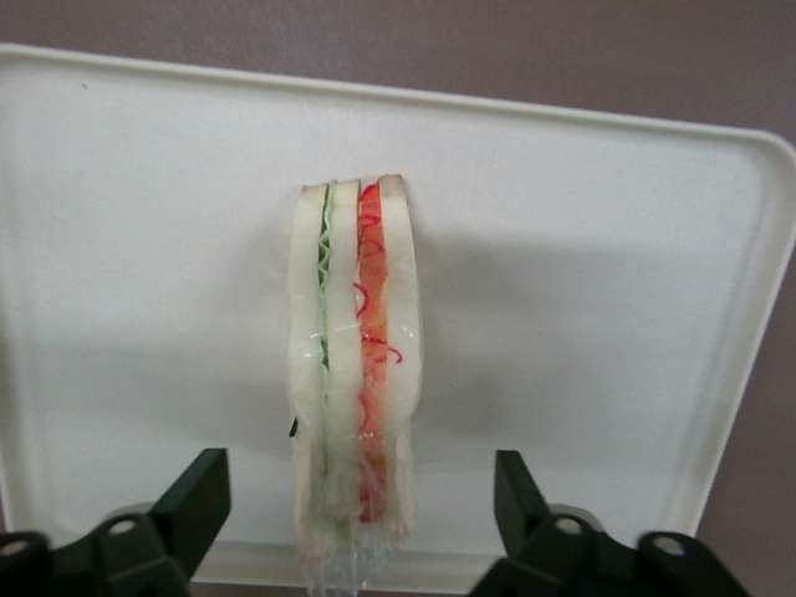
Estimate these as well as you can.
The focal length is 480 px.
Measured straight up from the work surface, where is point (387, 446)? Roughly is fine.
9cm
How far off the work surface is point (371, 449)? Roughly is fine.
9cm
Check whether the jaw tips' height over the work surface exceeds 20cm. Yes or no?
No
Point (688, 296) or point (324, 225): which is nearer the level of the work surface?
Point (688, 296)
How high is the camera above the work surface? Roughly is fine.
23cm
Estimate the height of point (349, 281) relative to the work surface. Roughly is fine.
7cm
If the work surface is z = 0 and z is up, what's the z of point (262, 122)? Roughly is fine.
0cm
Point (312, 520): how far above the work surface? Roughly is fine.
10cm
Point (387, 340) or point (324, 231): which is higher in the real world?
Point (387, 340)
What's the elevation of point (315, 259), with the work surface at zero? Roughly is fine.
6cm
